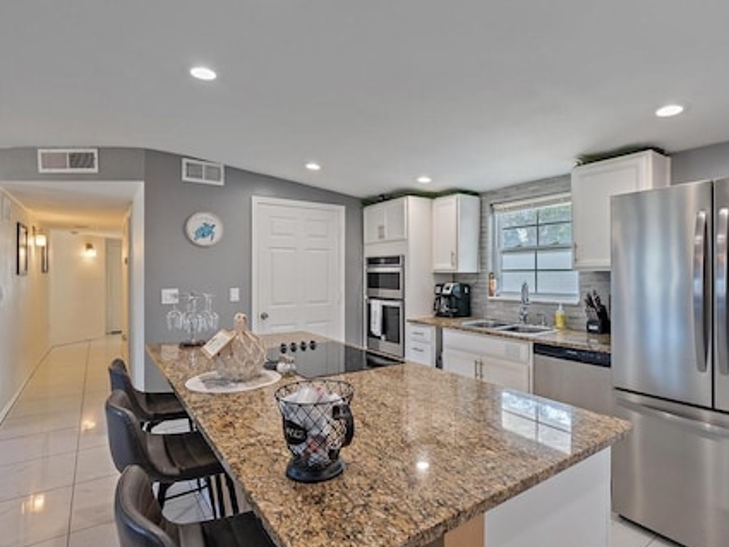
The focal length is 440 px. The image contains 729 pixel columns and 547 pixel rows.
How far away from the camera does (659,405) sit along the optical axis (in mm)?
2117

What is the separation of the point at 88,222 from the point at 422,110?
613cm

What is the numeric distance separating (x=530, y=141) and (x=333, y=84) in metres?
1.40

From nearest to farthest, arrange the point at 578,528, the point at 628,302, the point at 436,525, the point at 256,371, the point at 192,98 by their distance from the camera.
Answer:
the point at 436,525 < the point at 578,528 < the point at 256,371 < the point at 628,302 < the point at 192,98

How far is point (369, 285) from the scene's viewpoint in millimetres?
5077

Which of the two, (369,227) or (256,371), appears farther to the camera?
(369,227)

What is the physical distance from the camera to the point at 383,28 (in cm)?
182

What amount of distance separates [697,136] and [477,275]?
7.33 ft

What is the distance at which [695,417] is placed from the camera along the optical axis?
1.98 metres

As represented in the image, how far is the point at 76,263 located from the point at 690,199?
10041 millimetres

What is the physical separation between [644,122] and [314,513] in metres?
2.70

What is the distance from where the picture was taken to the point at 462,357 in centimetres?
367

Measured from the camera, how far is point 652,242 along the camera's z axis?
2.14 metres

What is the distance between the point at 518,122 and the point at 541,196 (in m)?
1.33

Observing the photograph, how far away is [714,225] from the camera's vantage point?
1909 millimetres

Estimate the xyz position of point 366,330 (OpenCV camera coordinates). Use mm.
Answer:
(43, 658, 5109)

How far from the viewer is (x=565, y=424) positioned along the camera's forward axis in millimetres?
1297

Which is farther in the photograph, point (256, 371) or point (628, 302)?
point (628, 302)

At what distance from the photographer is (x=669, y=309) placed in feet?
6.77

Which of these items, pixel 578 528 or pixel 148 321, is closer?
pixel 578 528

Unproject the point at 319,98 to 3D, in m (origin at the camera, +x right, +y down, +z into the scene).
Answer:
(-0.25, -1.01, 2.57)

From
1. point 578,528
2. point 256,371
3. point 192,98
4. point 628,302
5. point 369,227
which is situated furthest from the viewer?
point 369,227

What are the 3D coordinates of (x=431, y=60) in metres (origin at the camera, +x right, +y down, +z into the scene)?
(0.32, -0.99, 2.03)
